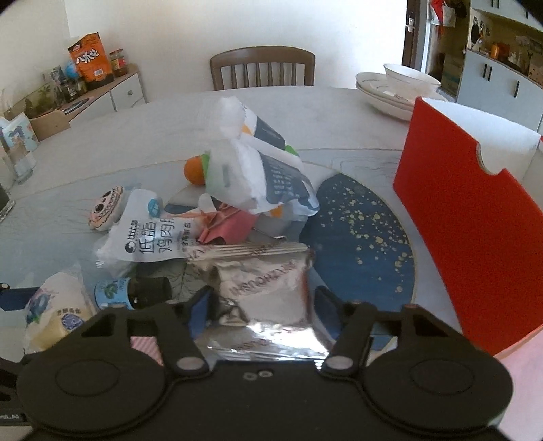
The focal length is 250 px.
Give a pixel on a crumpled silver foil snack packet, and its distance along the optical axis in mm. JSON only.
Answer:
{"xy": [271, 299], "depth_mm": 133}

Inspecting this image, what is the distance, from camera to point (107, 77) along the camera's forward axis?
2.481 feet

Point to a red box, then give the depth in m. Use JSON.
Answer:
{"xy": [468, 221], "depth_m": 0.139}

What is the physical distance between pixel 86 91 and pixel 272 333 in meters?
1.195

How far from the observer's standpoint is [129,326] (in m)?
0.072

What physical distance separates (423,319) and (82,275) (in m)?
0.262

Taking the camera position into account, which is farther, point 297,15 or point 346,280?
point 297,15

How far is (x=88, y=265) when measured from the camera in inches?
7.92

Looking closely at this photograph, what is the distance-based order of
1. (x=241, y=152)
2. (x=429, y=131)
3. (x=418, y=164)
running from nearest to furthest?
(x=241, y=152) → (x=429, y=131) → (x=418, y=164)

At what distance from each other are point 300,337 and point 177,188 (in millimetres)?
213

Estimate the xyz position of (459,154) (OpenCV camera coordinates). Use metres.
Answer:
(0.142, -0.057, 0.139)

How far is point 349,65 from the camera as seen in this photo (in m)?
0.962

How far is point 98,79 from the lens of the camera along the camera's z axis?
735 millimetres

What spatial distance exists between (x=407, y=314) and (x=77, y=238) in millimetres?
302

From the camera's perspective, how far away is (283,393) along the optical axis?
0.154ft

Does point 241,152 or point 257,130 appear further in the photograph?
point 257,130

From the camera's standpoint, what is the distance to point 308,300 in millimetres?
134

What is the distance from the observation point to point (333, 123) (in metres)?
0.359

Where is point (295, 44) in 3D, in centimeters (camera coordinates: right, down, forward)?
(13.1, -83.1, 89.2)
